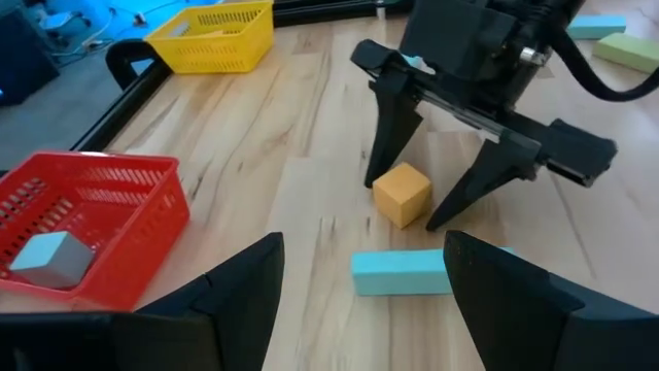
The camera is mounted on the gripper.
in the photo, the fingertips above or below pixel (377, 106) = below
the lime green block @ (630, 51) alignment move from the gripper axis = right: 0.282 m, up: 0.072 m
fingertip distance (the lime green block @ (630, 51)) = 0.389 m
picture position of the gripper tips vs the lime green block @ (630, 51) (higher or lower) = lower
